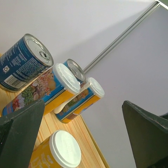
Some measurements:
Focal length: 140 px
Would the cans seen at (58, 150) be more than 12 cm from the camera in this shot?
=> yes
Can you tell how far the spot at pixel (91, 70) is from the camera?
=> Its depth is about 104.5 cm.
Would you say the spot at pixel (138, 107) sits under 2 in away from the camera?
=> no
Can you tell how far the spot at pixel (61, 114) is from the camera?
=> Looks like 37.0 cm.
